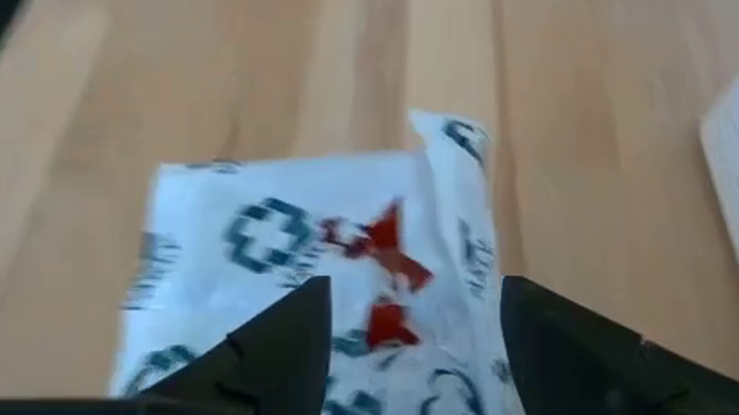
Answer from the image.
Q1. left/right distance from the fingertips to the pouch at x=268, y=238
In mm, please.
A1. About 38mm left.

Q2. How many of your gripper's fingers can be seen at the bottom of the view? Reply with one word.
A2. Two

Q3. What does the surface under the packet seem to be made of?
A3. Wood

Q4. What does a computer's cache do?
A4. A cache keeps recently or frequently used data close at hand so it can be accessed faster.

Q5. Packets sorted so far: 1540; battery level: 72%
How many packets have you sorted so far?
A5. I have sorted 1540 packets so far.

Q6. What forward distance along the approach axis separates the fingertips from the pouch at x=268, y=238 (mm)?
A6. 35mm from the fingertips.

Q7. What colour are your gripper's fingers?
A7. Black

